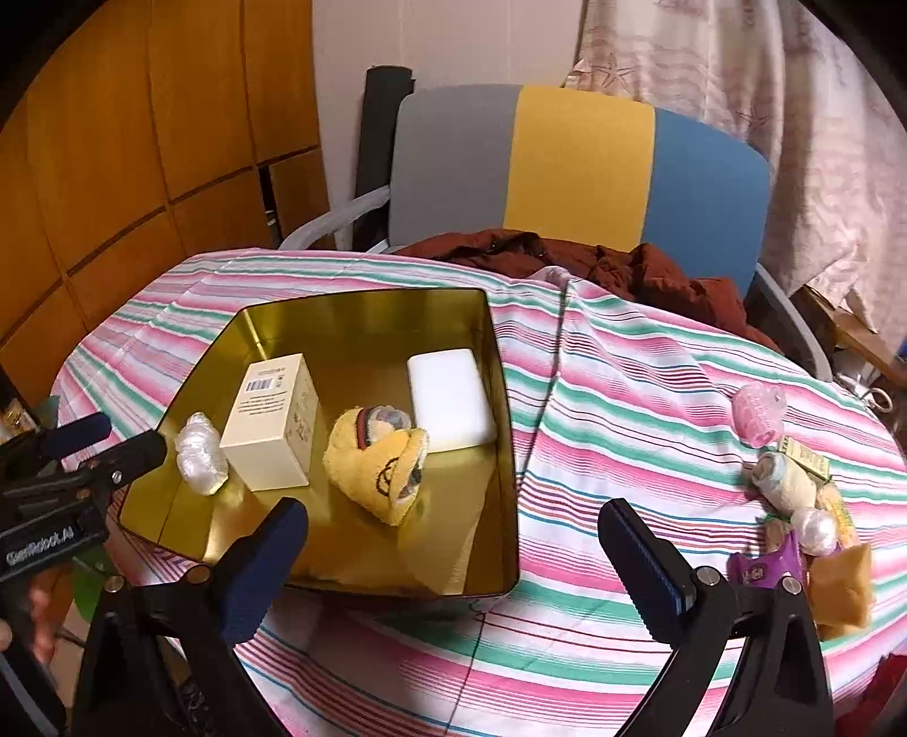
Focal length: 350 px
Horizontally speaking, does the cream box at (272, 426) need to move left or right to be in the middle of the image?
right
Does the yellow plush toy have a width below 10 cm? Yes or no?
Yes.
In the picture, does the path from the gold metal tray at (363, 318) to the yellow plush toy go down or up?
down
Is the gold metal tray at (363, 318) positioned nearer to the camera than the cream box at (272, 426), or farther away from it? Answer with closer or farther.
farther
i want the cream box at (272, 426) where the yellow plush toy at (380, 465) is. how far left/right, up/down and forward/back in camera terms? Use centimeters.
7 to the right, 2 down, 1 back
